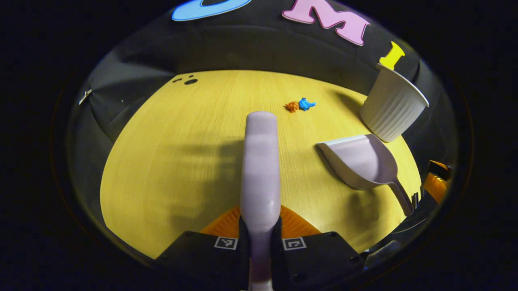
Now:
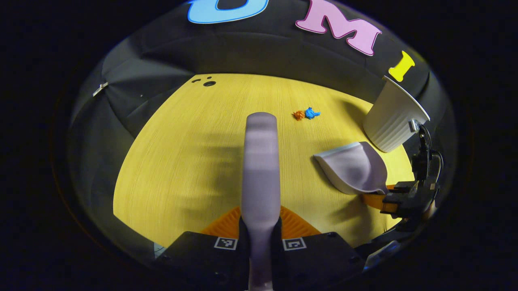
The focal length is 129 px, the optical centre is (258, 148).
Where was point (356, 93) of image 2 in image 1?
[348, 85]
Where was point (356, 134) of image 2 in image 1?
[356, 125]
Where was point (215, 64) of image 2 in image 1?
[197, 62]
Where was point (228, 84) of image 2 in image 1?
[211, 81]
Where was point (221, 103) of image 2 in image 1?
[203, 100]
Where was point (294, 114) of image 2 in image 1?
[286, 106]
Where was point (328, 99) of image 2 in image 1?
[321, 91]
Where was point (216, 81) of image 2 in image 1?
[198, 78]
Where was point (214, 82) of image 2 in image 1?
[196, 80]
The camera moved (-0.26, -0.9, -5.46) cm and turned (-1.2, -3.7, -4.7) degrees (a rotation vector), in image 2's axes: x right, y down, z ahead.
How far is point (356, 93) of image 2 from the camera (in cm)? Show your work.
Same point in image 1: (348, 85)
Lens distortion: too large to triangulate
Depth by eye ≈ 51.4 cm
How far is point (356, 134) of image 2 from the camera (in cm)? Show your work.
Same point in image 1: (356, 125)
Lens distortion: too large to triangulate
Depth by eye ≈ 35.9 cm
